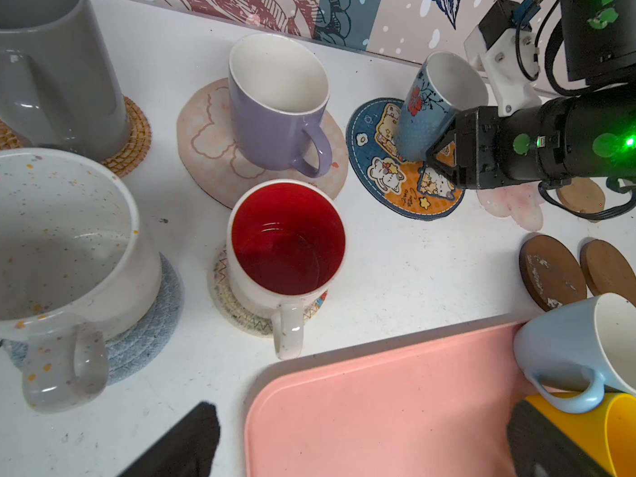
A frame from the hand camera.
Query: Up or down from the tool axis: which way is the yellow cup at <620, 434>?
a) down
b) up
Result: a)
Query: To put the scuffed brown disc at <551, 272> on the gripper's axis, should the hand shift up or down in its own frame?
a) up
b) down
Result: b)
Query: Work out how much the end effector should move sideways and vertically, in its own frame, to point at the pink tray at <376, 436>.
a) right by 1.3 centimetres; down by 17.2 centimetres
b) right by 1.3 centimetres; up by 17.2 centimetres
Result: a)
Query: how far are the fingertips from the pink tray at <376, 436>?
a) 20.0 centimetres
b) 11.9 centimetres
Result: a)
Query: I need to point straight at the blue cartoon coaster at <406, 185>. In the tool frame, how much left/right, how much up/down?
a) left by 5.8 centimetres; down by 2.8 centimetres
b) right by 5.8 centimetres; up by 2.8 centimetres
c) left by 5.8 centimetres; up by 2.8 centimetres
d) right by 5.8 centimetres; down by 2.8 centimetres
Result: d)
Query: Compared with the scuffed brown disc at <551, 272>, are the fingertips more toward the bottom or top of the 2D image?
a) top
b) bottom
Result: b)
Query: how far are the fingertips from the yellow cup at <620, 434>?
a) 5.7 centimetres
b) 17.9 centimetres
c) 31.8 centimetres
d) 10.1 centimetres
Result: c)
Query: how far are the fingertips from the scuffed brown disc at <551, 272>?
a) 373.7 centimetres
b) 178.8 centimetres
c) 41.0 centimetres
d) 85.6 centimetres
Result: c)
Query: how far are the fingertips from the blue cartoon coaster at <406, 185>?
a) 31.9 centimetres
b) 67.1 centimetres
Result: a)
